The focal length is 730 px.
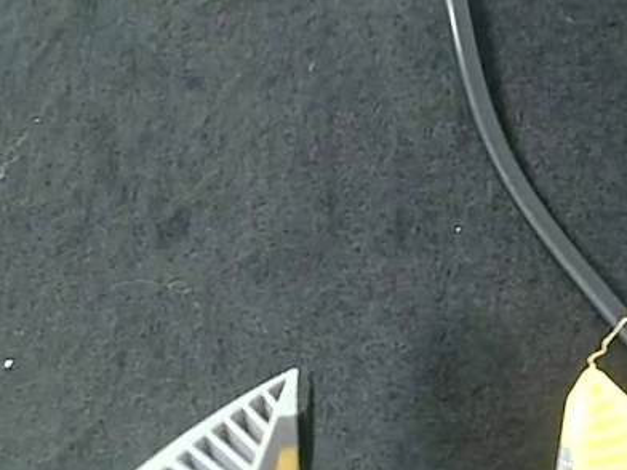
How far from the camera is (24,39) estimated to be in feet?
0.70

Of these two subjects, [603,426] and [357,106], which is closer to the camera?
[603,426]

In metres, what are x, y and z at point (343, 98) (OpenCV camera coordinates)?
(0.007, -0.032, 0.173)

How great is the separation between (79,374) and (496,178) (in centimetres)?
11.1

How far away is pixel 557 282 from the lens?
0.15 metres

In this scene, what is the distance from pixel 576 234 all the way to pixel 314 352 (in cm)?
6.1

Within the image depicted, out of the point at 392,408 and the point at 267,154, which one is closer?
the point at 392,408

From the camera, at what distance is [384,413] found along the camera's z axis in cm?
15.2

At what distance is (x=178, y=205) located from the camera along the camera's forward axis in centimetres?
18.2

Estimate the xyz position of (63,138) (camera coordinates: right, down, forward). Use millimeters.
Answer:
(-67, -26, 200)

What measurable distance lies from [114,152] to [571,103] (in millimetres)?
113

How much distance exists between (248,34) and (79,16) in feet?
0.17

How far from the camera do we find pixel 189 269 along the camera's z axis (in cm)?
17.7

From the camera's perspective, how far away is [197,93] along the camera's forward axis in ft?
0.62

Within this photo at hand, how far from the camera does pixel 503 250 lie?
15.1 cm

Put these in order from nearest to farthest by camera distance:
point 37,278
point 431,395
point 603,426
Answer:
point 603,426 < point 431,395 < point 37,278

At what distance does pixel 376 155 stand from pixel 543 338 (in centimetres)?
5.5

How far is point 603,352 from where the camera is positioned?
0.457 feet

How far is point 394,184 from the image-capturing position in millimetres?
163

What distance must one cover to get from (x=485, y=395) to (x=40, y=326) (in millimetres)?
113

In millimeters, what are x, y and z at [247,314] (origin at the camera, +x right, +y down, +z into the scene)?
(-15, 18, 169)

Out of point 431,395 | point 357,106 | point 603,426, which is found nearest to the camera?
point 603,426

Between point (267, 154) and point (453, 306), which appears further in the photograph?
point (267, 154)
